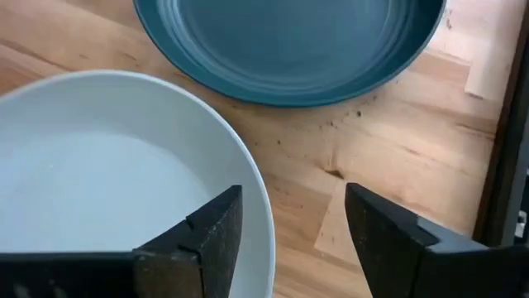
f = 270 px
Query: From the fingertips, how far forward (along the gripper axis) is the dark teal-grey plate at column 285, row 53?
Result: about 9.8 cm
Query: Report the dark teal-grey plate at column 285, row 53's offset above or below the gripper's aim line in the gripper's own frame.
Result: 5.3 cm up
